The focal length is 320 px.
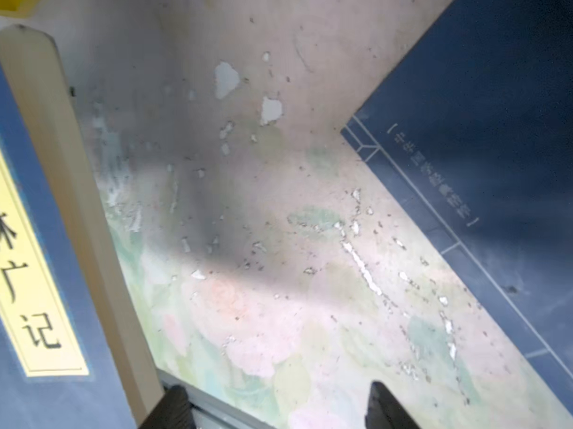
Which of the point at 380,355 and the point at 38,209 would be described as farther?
the point at 380,355

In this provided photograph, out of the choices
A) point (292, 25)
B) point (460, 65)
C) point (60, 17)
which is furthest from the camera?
point (60, 17)

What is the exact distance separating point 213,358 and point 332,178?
0.197 meters

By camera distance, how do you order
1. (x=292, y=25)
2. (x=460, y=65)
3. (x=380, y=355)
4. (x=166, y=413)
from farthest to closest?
(x=380, y=355), (x=292, y=25), (x=460, y=65), (x=166, y=413)

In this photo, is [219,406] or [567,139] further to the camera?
[219,406]

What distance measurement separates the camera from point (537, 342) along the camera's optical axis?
5.07 inches

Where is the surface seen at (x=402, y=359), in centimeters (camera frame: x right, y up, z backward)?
(6.1, -7.3, -17.2)

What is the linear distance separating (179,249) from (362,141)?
175 mm

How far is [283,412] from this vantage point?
0.243 m

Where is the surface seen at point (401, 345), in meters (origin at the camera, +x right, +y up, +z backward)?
(0.060, -0.065, -0.170)

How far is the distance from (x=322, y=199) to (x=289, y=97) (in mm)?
51

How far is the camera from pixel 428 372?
166 mm

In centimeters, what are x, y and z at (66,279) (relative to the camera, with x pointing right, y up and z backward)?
(-6.8, -1.9, -9.5)

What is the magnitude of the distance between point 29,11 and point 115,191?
17.1cm

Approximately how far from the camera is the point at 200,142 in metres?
0.204

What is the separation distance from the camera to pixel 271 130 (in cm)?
17.3

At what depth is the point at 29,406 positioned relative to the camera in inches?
4.46

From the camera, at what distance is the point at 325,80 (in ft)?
0.496

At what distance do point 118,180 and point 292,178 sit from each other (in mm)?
183

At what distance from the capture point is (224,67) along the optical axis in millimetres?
178

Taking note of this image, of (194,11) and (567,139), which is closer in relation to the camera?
(567,139)

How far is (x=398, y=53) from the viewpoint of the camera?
0.132 metres

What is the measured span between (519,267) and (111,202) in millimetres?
309
